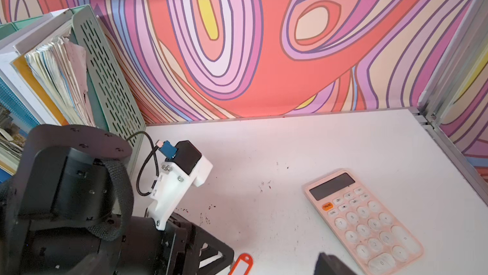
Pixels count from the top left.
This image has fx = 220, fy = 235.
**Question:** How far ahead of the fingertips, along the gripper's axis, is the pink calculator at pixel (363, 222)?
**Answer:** 0.178m ahead.

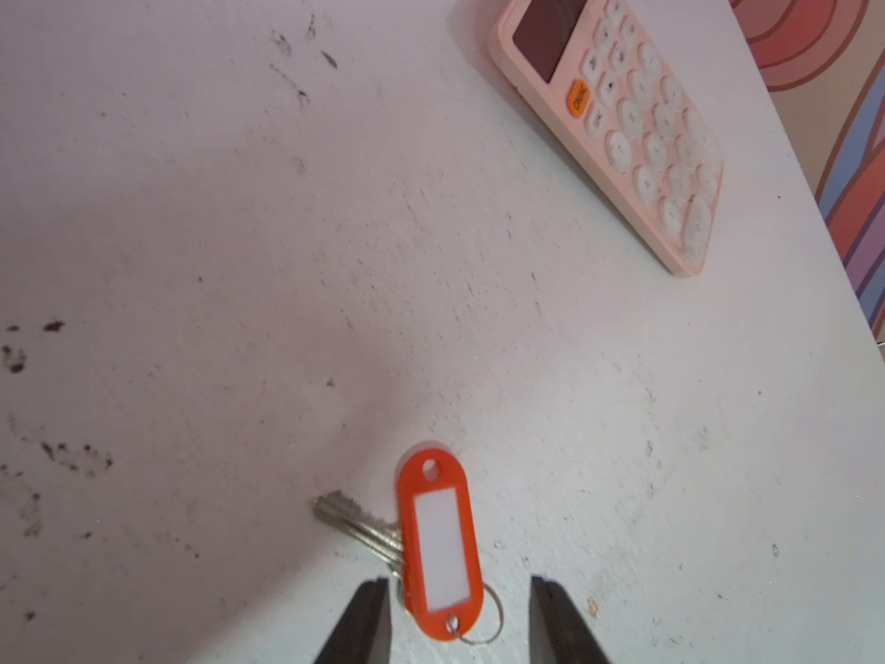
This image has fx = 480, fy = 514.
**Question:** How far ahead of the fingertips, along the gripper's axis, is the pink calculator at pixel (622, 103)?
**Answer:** 0.173m ahead.

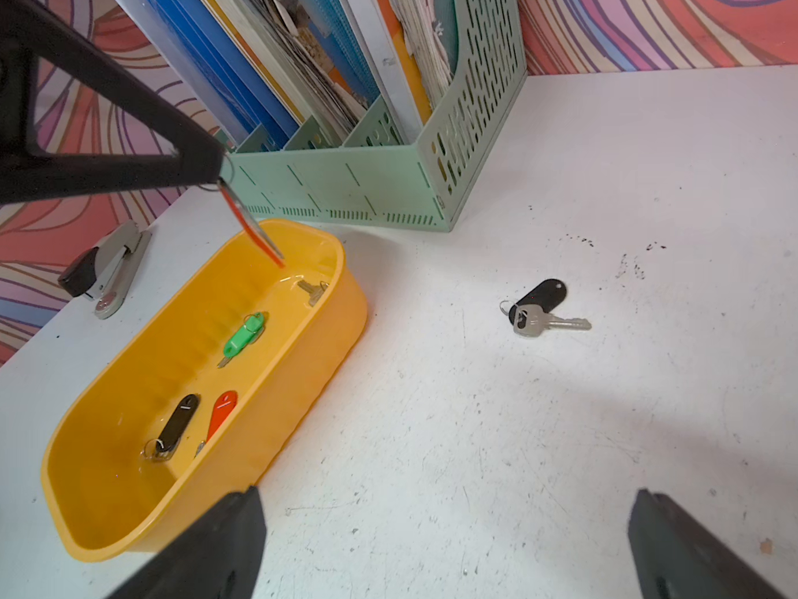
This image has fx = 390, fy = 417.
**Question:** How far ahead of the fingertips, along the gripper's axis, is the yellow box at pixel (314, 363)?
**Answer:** 0.177m ahead.

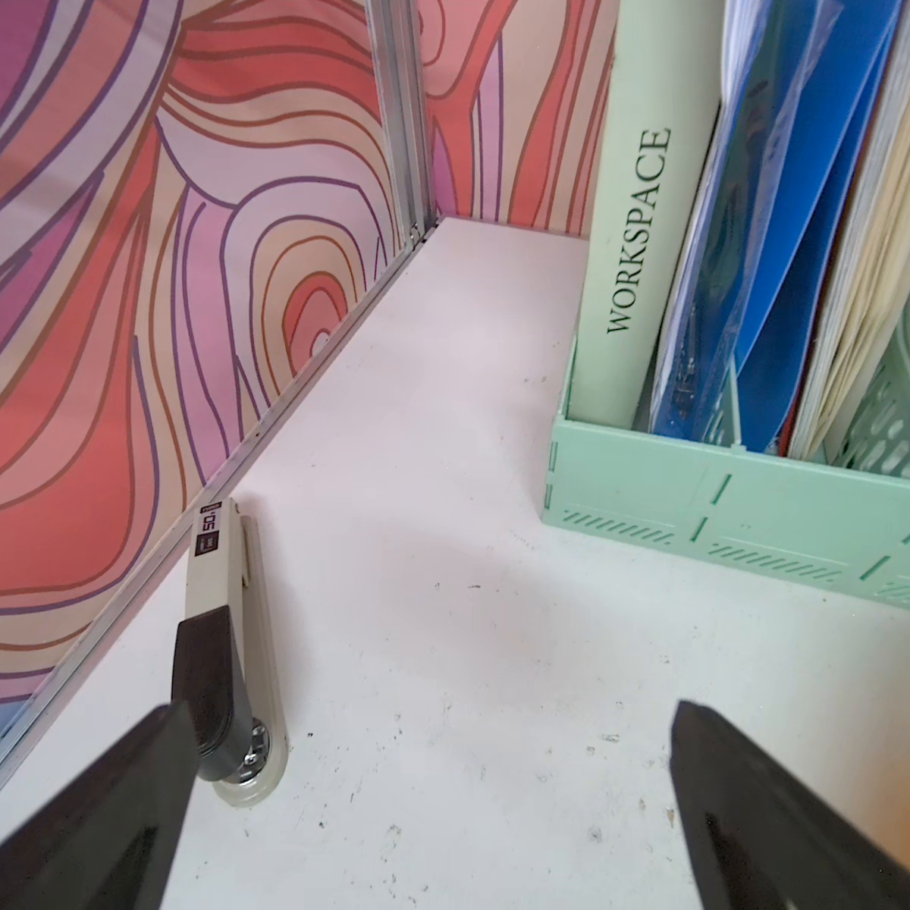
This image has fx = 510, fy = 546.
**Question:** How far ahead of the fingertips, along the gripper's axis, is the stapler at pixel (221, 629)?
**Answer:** 0.118m ahead.

